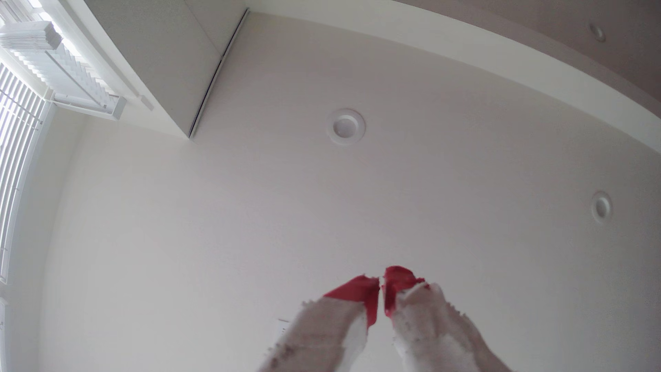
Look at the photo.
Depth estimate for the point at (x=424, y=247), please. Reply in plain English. Close to 67.3 cm.
